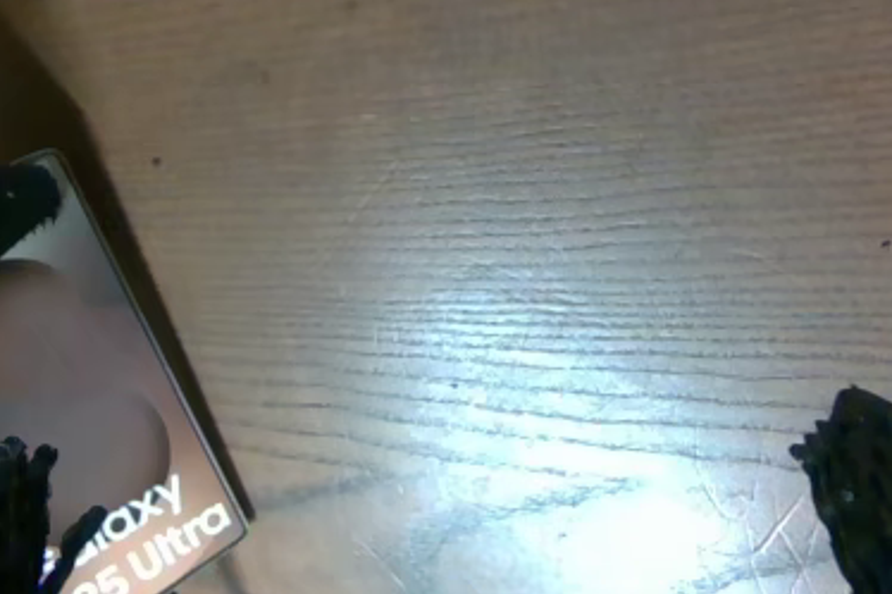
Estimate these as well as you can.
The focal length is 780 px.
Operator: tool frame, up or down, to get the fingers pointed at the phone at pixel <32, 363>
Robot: Move down.
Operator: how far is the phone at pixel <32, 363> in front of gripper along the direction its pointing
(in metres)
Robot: Roughly 0.150 metres ahead of the tips.
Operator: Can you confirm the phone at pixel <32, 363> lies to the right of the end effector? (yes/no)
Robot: No.
